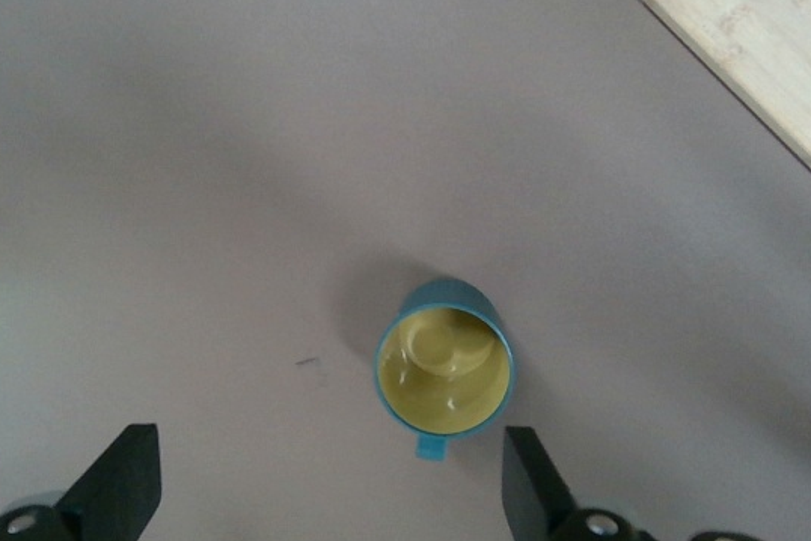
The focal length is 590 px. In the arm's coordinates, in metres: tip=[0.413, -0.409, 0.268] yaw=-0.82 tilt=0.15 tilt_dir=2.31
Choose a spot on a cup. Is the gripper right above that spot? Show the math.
Cup: pixel (445, 359)
Where the gripper would land: (410, 291)
Offset right in the image ≈ 0.026 m
Offset up in the image ≈ -0.046 m
Image right, in the arm's axes = (cos(yaw), sin(yaw)) = (cos(-0.82), sin(-0.82)) = (0.682, -0.731)
Image up, in the arm's axes = (-sin(yaw), cos(yaw)) = (0.731, 0.682)
Move = offset right * image right + offset up * image up = 0.026 * (0.682, -0.731) + (-0.046) * (0.731, 0.682) = (-0.016, -0.050) m
Target = tip + move = (0.413, -0.409) + (-0.016, -0.050) = (0.397, -0.459) m
Length of the move = sqrt((-0.016)^2 + (-0.050)^2) = 0.052 m
Lined up (within 0.02 m)? 0.052 >= 0.02, so no
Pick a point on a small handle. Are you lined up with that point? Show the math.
Small handle: pixel (431, 446)
Where the gripper would land: (410, 291)
Offset right in the image ≈ 0.019 m
Offset up in the image ≈ -0.084 m
Image right, in the arm's axes = (cos(yaw), sin(yaw)) = (cos(-0.82), sin(-0.82)) = (0.682, -0.731)
Image up, in the arm's axes = (-sin(yaw), cos(yaw)) = (0.731, 0.682)
Move = offset right * image right + offset up * image up = 0.019 * (0.682, -0.731) + (-0.084) * (0.731, 0.682) = (-0.048, -0.071) m
Target = tip + move = (0.413, -0.409) + (-0.048, -0.071) = (0.365, -0.480) m
Length of the move = sqrt((-0.048)^2 + (-0.071)^2) = 0.086 m
Lined up (within 0.02 m)? 0.086 >= 0.02, so no
